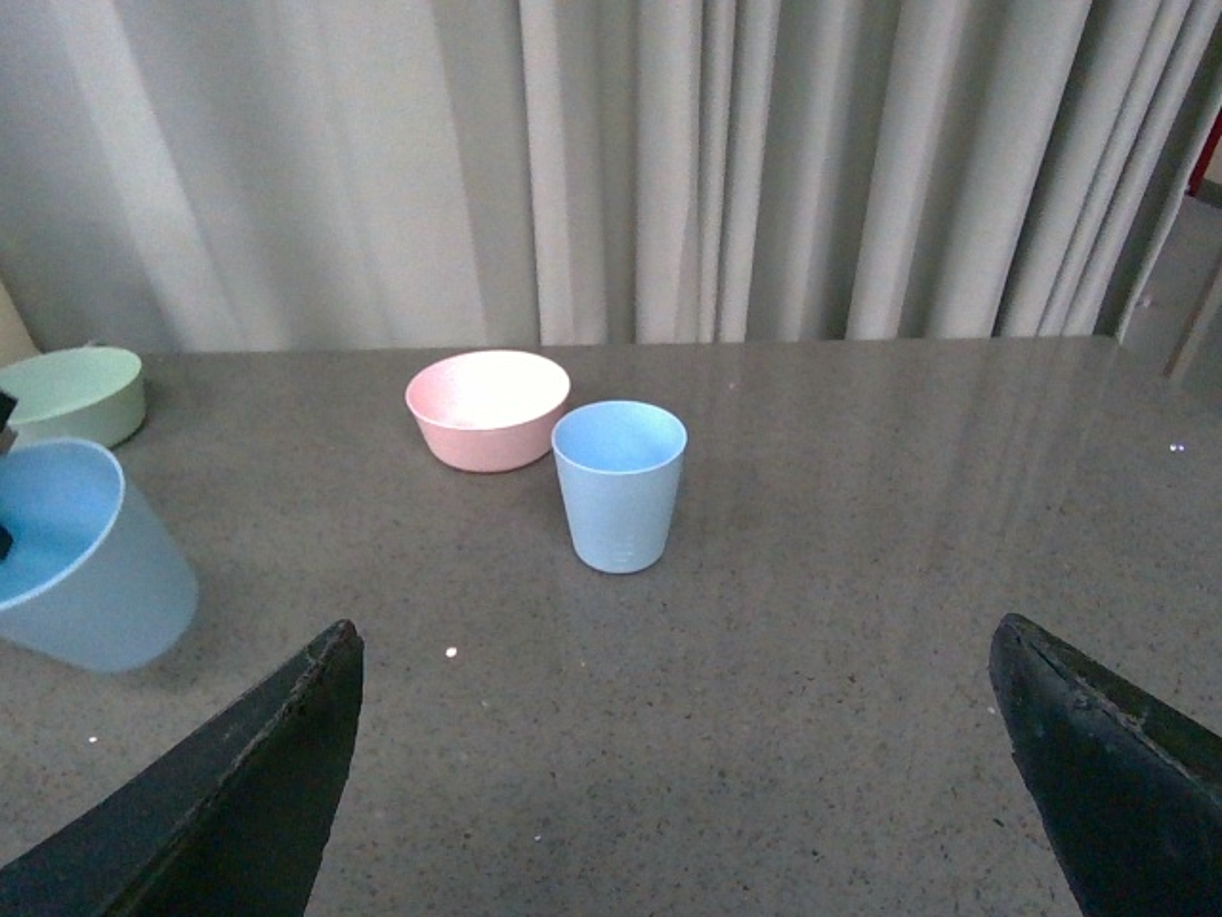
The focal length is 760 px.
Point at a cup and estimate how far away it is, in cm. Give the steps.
Position in the image: (617, 449)
Opposite edges: (619, 402), (619, 572)
Size in pixels = 572 - 402 = 170 px
True size ≈ 10.3 cm
Depth = focal length × true size / size in pixels = 760 × 10.3 / 170 = 46.0 cm
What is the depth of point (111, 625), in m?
0.329
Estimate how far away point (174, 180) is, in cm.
63.1
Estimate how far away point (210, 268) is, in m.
0.679
